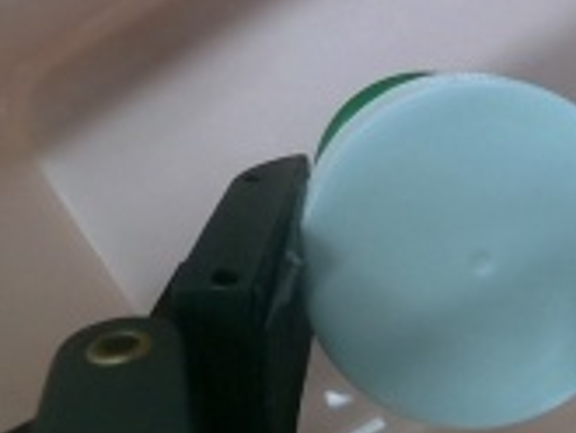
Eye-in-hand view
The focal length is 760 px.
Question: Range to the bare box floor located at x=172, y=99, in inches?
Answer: It's roughly 8.2 in from the lens.

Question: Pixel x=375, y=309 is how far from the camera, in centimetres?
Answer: It's about 8.6 cm away.

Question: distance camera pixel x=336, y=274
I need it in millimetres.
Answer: I'd say 86 mm.

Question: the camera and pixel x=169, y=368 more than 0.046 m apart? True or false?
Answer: True

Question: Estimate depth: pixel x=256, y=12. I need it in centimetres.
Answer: Somewhere near 20.4 cm.

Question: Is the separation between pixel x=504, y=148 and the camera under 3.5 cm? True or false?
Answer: False

